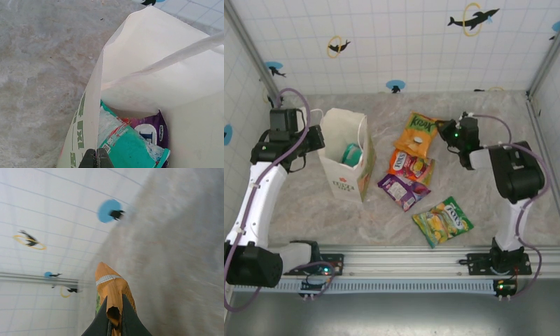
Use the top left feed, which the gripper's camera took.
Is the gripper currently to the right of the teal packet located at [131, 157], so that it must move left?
no
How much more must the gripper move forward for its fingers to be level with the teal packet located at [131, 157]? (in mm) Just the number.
104
